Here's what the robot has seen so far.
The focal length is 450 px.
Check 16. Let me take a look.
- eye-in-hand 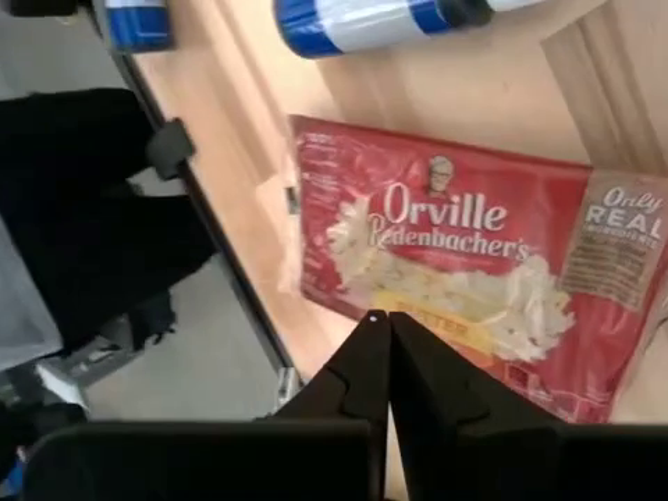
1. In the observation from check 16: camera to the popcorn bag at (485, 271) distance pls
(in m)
0.177
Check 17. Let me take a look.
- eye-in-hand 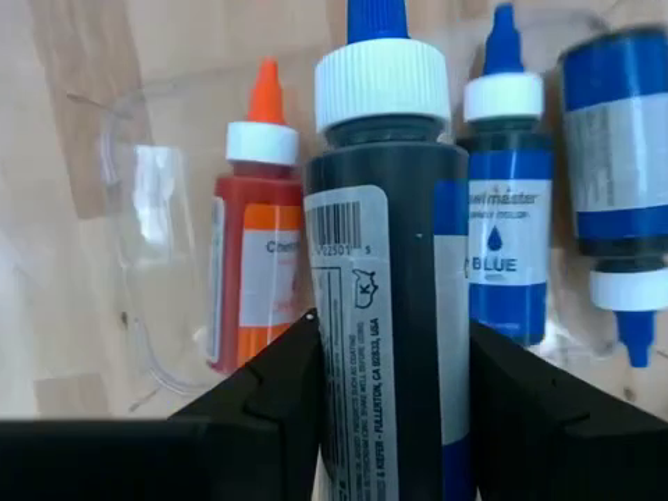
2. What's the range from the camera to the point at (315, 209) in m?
0.086
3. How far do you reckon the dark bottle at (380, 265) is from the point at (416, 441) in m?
0.032
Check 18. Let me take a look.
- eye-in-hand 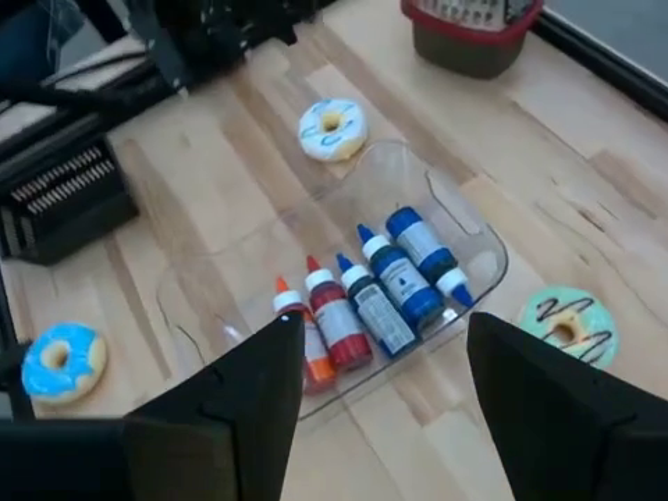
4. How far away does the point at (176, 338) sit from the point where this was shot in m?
0.477
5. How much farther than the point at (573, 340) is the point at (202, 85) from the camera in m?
0.279
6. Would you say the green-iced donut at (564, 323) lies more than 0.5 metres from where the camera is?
no
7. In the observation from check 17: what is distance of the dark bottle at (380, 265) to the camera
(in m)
0.078
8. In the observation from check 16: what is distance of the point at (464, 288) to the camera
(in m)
0.186
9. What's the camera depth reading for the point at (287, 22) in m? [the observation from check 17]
0.200
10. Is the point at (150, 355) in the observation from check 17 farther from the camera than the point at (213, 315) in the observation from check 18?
no
